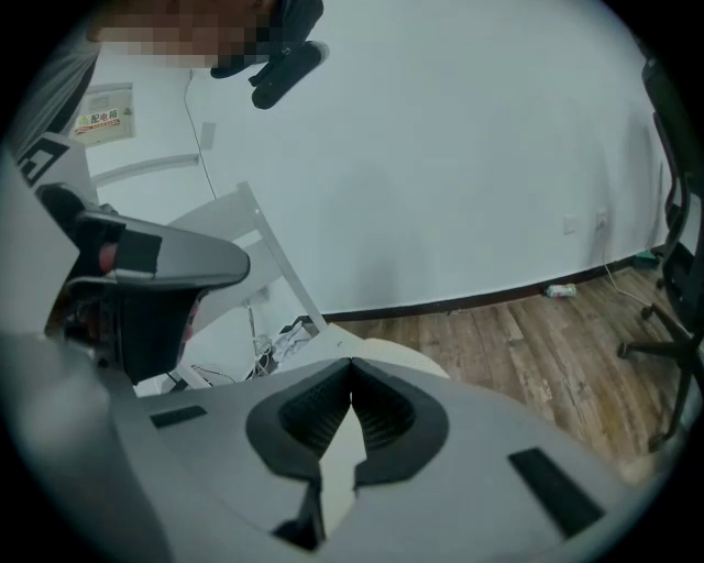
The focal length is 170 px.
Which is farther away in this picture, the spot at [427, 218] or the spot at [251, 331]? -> the spot at [251, 331]
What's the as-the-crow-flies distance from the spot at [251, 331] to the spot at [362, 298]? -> around 70.9 cm
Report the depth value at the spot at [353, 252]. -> around 82.8 cm
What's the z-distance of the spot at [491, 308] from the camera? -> around 69.8 cm
